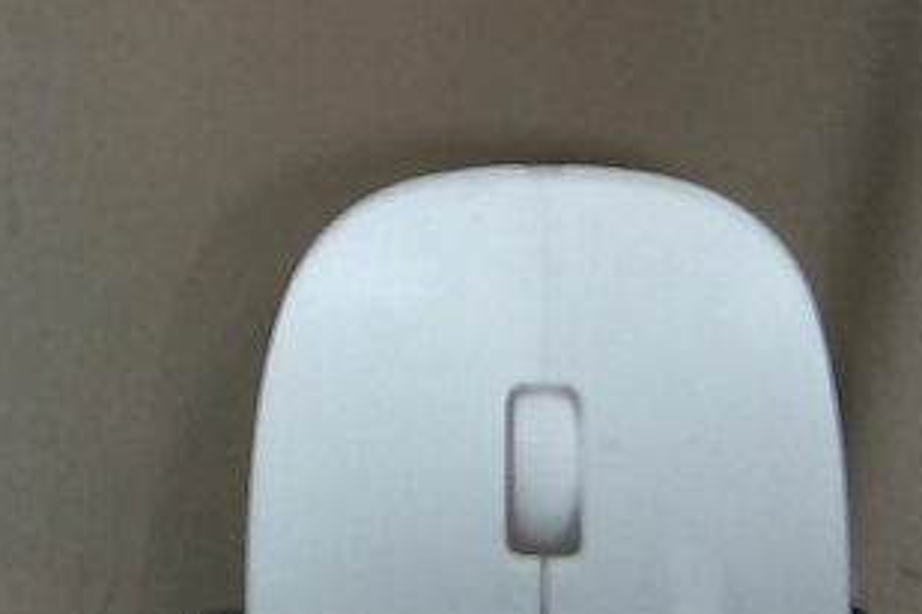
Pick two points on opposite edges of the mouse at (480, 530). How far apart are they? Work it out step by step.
Physical size: about 5.7 cm
Endpoints: (249, 530), (845, 530)
Size in the image = 845 - 249 = 596 px
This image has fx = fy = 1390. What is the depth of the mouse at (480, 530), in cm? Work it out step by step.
Distance = focal length * physical size / size in the image = 1390 * 5.7 / 596 = 13.3 cm
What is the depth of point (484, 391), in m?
0.132
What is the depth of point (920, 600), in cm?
15.1
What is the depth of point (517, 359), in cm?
13.3
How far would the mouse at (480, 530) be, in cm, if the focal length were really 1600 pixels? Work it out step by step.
Distance = focal length * physical size / size in the image = 1600 * 5.7 / 596 = 15.3 cm
